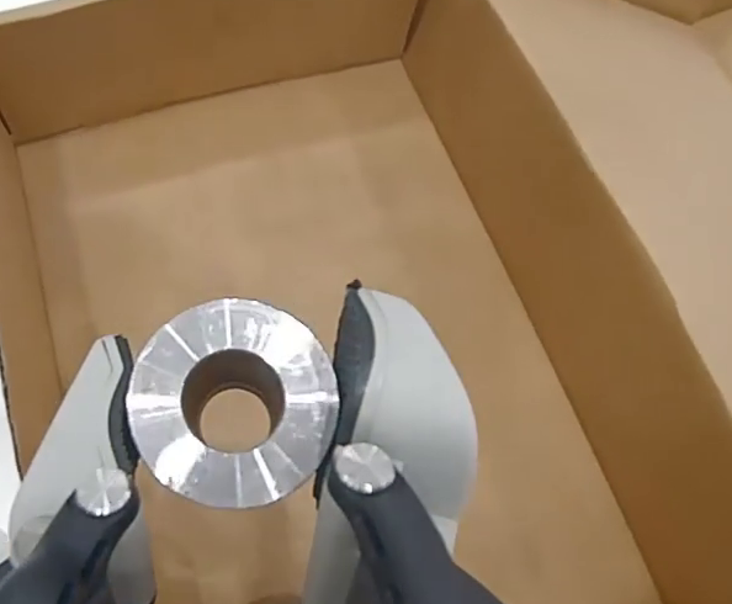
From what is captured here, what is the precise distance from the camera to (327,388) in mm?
111

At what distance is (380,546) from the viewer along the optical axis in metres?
0.080

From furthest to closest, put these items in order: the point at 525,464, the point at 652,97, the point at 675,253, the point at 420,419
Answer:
the point at 652,97, the point at 525,464, the point at 675,253, the point at 420,419

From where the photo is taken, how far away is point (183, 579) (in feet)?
0.657

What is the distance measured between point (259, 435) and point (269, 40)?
179 mm

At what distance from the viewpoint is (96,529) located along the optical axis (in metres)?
0.076

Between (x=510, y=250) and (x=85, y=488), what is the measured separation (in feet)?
0.721

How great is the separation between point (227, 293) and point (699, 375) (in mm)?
172

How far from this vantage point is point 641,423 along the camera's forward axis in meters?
0.224

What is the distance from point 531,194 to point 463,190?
0.044 metres

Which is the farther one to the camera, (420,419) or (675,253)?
(675,253)

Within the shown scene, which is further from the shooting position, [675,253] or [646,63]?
[646,63]

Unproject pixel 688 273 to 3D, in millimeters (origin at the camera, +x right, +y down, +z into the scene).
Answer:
(107, -9, 217)

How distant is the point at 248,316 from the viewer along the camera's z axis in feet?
0.368

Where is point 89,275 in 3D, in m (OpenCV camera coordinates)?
(-0.120, -0.012, 0.240)

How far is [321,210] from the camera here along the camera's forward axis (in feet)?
0.891

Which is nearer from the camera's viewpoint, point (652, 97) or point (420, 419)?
point (420, 419)

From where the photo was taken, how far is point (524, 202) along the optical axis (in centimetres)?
25.5

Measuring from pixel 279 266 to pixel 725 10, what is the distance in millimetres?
312

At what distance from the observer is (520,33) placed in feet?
0.808

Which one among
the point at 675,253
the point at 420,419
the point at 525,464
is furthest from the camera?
the point at 525,464

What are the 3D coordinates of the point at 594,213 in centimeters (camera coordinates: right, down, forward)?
(7.8, -3.0, 22.3)

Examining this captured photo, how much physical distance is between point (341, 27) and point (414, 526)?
25.7 centimetres
